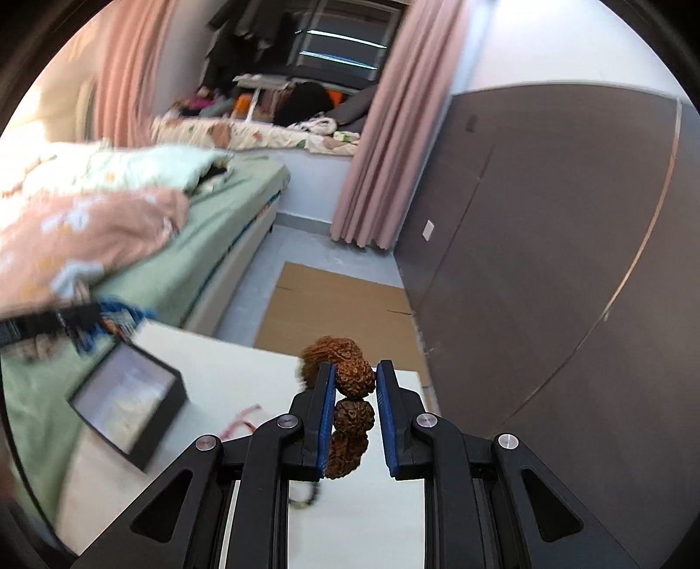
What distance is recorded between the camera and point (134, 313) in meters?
0.171

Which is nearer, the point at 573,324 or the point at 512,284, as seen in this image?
the point at 573,324

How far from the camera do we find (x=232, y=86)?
1.629m

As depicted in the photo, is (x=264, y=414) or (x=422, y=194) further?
(x=422, y=194)

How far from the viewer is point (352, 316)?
1213mm

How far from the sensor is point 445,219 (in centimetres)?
117.3

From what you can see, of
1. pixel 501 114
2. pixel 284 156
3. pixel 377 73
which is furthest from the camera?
pixel 377 73

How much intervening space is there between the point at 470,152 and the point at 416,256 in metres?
0.632

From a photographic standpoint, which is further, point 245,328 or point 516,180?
point 245,328

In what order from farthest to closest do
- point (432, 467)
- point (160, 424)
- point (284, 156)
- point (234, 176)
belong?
1. point (284, 156)
2. point (234, 176)
3. point (160, 424)
4. point (432, 467)

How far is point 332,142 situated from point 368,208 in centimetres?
48.4

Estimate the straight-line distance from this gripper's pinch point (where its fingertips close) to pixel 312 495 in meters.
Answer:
0.204

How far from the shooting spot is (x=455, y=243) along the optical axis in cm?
105.0

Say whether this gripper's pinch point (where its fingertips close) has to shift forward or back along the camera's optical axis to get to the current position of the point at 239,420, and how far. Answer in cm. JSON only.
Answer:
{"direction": "forward", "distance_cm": 14.9}

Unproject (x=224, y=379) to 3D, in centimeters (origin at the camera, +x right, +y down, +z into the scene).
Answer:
(-17.0, 10.2, 31.5)

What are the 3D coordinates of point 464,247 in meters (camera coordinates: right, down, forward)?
(0.430, -0.211, 0.977)

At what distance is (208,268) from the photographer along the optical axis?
62.0 centimetres

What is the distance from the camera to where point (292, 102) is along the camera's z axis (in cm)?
147.3

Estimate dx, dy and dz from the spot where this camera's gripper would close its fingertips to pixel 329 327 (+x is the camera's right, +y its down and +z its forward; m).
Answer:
(-0.102, 0.071, 0.985)

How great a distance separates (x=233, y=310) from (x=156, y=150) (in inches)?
29.46

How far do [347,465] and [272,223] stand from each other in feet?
5.580

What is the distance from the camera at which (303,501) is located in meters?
0.224

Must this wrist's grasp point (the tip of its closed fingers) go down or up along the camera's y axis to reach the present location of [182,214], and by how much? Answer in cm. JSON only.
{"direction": "up", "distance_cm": 25.8}

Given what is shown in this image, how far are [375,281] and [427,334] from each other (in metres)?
0.488

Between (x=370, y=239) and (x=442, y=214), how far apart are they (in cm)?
58.9

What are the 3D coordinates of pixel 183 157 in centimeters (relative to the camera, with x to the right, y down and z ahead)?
(-60.0, -50.6, 71.1)

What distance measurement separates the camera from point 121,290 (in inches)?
14.04
